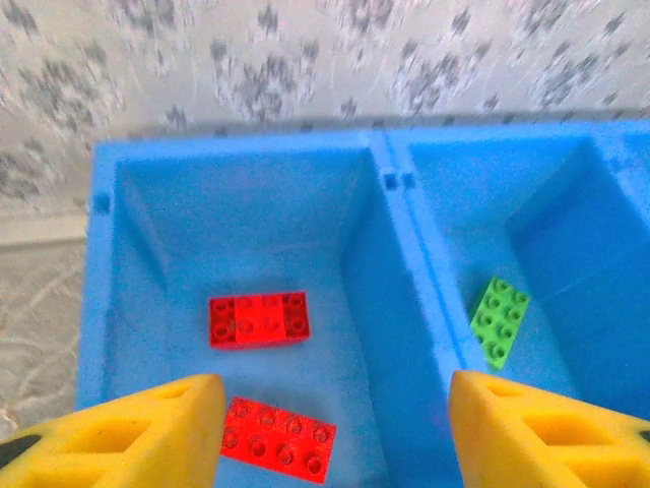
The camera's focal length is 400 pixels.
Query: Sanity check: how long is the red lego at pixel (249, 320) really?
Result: Approx. 6.2 cm
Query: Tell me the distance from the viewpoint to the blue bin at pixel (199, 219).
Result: Approx. 24.9 cm
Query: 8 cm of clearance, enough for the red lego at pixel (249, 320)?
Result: Yes
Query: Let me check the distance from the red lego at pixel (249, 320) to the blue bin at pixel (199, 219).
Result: Approx. 7.1 cm
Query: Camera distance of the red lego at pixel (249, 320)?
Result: Approx. 25.5 cm
